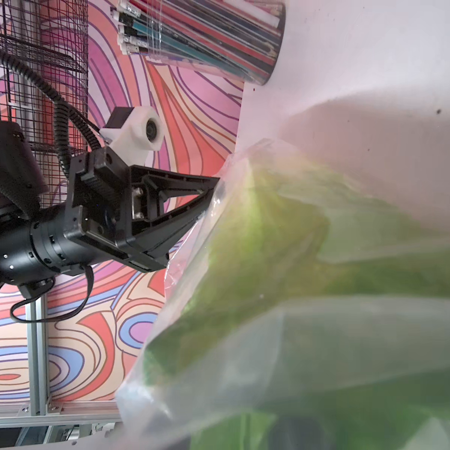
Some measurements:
| the pen cup at <221, 38> in-plane TCP correction (inches; positive means right and up) | -0.4, 5.4 |
| range to the pen cup at <221, 38> (inches) | 11.2 |
